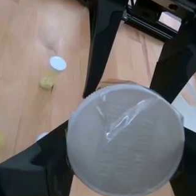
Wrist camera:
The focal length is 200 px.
Q1. Tell me how far into the scene the white cap near (x=126, y=140) sits, measured from the camera. I need it in cm. A rough figure will do. Tell me briefly.
A1. Along the camera's viewing axis, the white cap near (x=126, y=140) is 8 centimetres out.

Q2. Compared to 2 centimetres, is the white cap near (x=126, y=140) wider?
A2. Yes.

